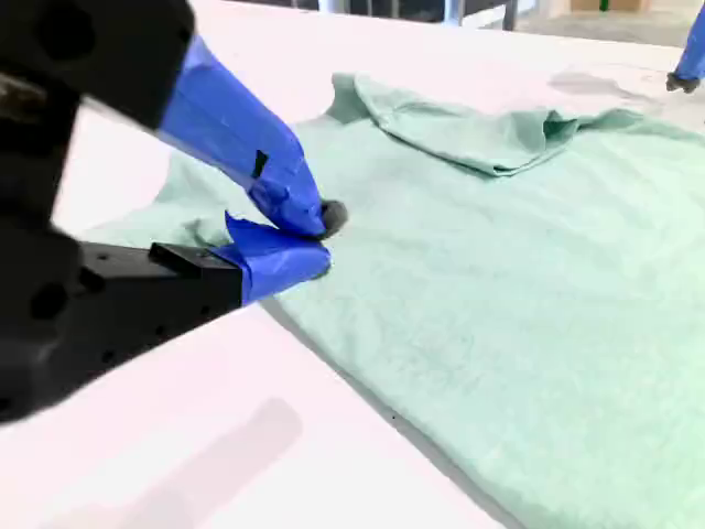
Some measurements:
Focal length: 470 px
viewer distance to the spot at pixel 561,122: 29.7cm.
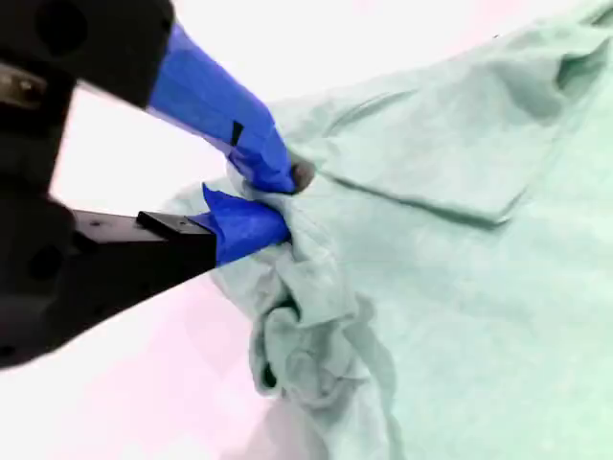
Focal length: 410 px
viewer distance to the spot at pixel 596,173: 14.7cm.
